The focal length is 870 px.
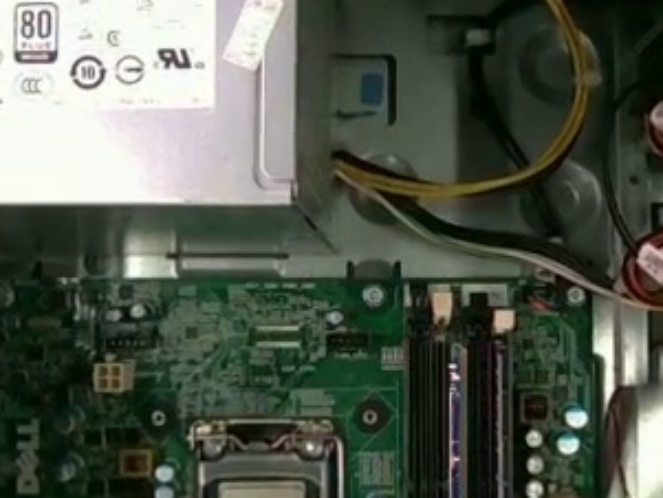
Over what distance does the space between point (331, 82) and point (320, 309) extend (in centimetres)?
8.0

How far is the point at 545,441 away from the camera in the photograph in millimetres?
301

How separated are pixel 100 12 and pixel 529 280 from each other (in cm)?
18.5

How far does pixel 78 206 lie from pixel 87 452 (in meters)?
0.163

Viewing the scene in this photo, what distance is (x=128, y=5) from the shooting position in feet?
0.588

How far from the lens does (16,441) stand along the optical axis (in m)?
0.318

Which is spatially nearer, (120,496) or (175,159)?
(175,159)

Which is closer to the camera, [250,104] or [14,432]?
[250,104]

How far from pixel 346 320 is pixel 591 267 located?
89mm

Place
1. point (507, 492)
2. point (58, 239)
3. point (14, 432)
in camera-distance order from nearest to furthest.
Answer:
point (58, 239)
point (507, 492)
point (14, 432)

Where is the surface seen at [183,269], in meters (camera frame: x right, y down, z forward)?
(-0.052, 0.008, 0.320)

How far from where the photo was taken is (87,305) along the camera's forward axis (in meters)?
0.320

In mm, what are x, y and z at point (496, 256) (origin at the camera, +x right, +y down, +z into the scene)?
(60, 3, 314)

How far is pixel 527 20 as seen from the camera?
1.072ft

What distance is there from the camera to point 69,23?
0.180 m

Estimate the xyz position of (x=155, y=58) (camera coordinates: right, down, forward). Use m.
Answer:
(-0.035, -0.038, 0.178)

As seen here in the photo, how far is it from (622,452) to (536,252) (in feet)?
0.269

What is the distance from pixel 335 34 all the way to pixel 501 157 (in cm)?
7.7

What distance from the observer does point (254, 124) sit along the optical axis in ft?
0.578

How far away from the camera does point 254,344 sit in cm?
31.5

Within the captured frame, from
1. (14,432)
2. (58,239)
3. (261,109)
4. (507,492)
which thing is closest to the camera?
(261,109)

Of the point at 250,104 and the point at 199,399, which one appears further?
the point at 199,399

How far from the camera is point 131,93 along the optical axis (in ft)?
0.584
